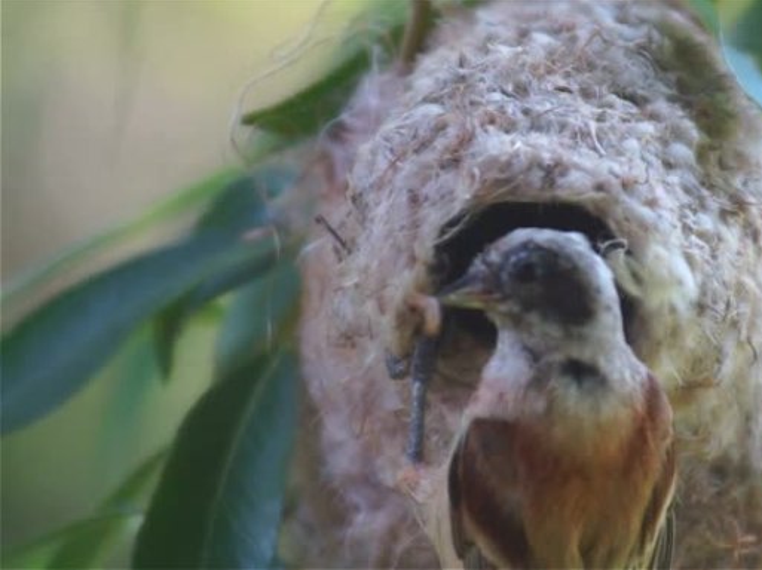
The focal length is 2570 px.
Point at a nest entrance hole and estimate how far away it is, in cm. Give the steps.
Location: (492, 230)
Edge pixels: (431, 273), (605, 223)
Size in the image = √((605 - 431)² + (273 - 223)²) = 181 px
Actual size ≈ 2.6 cm
Distance from the camera = focal length · actual size / size in the image = 2570 · 2.6 / 181 = 36.9 cm
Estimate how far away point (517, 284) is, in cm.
33.8
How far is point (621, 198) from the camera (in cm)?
36.5
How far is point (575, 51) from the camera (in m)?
0.408
